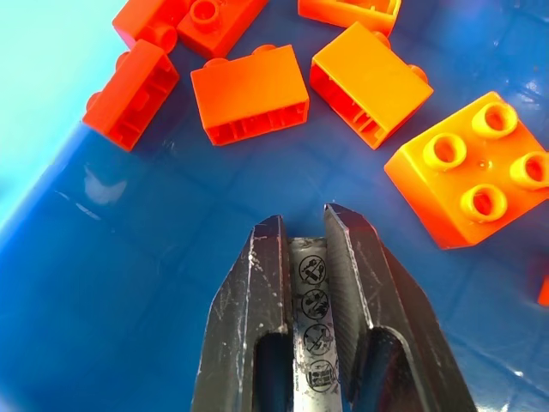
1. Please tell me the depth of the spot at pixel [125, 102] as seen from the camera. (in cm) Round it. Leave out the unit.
9
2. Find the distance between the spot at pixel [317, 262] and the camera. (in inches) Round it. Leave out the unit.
4
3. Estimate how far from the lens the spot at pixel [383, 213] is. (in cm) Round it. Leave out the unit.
10
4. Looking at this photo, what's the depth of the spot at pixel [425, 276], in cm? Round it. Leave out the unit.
10
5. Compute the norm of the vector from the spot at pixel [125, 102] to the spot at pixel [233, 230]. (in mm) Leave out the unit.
48
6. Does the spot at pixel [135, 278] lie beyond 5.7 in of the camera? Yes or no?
No
